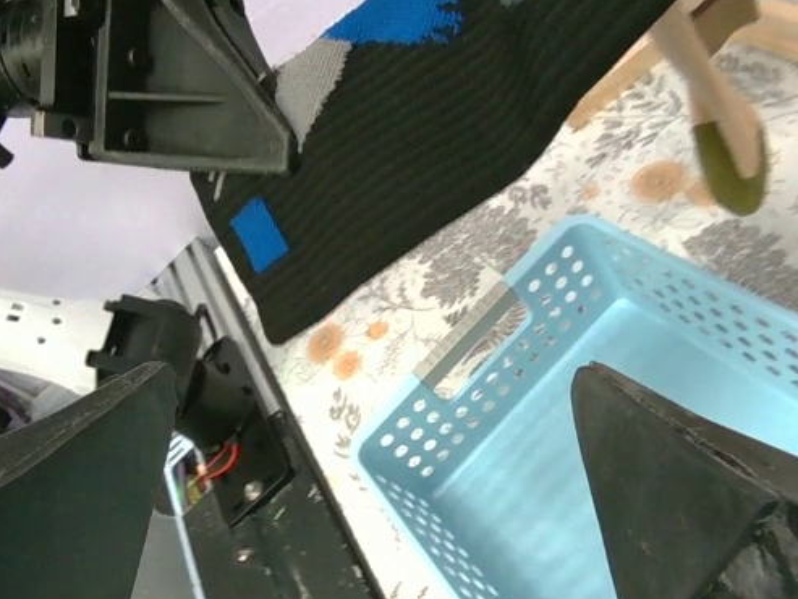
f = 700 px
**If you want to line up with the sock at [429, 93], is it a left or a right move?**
right

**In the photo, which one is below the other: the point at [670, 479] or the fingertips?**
the point at [670, 479]

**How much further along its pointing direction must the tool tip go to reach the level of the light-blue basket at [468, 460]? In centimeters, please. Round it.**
13

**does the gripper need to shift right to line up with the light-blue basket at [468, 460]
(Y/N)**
Y

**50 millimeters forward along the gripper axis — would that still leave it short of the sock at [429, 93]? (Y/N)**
Y

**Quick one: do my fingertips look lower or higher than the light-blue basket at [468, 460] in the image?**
higher

